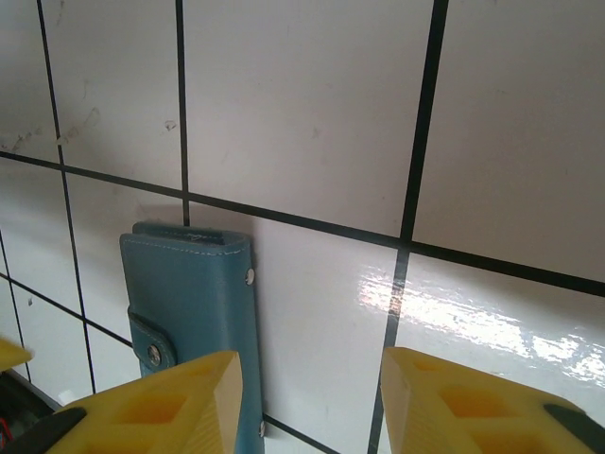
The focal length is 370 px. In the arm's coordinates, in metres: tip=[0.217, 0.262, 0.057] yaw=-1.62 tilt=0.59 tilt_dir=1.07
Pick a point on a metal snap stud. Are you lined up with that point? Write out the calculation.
Metal snap stud: at (154, 354)
Spot straight below the gripper: (377, 302)
Error right in the picture ≈ -0.096 m
Error up in the picture ≈ -0.036 m
Picture right, in the arm's axes = (cos(yaw), sin(yaw)) = (cos(-1.62), sin(-1.62)) = (-0.049, -0.999)
Picture up, in the arm's axes = (-sin(yaw), cos(yaw)) = (0.999, -0.049)
Move = error right × picture right + error up × picture up = -0.096 × (-0.049, -0.999) + (-0.036) × (0.999, -0.049) = (-0.031, 0.098) m
Goal = tip + move = (0.217, 0.262) + (-0.031, 0.098) = (0.186, 0.360) m
Distance to move = √((-0.031)² + 0.098²) = 0.103 m
Lined up (within 0.02 m)? 0.103 ≥ 0.02, so no
